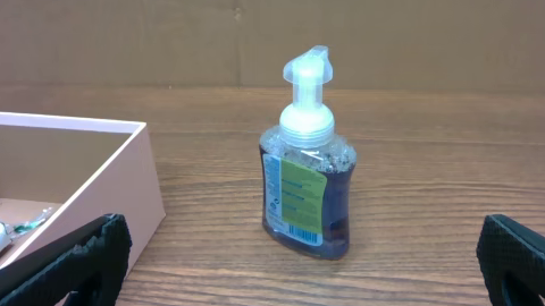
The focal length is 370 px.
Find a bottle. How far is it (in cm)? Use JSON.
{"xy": [308, 155], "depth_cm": 27.6}
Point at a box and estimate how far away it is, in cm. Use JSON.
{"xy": [27, 163], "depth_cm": 34.5}
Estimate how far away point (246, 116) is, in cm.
54.1
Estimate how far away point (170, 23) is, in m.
0.593
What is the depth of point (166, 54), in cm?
61.8
